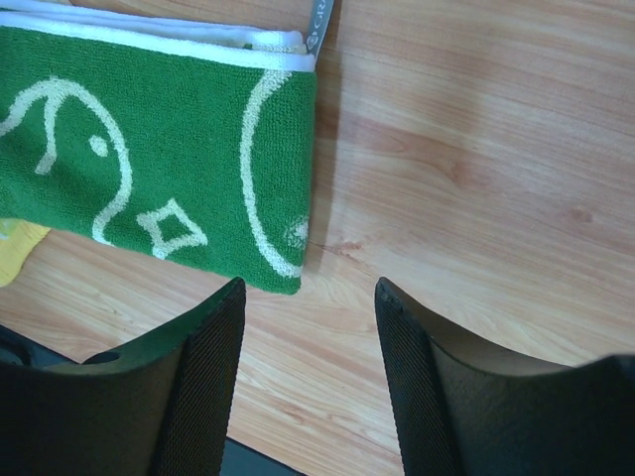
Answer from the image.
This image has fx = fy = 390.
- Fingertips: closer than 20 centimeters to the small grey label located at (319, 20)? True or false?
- true
